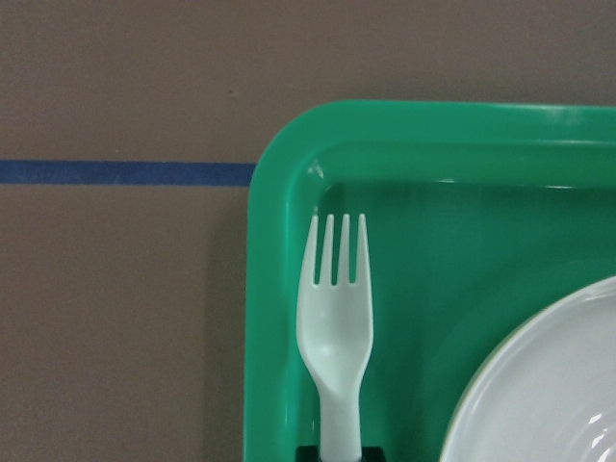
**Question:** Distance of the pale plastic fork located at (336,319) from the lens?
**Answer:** around 15.3 cm

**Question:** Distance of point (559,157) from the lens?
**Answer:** around 16.2 cm

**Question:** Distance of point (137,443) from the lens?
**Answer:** around 18.8 cm

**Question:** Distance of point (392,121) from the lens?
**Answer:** around 15.4 cm

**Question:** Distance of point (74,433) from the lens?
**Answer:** around 18.8 cm

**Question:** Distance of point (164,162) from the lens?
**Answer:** around 18.8 cm

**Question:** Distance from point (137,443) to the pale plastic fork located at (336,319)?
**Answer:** around 10.7 cm

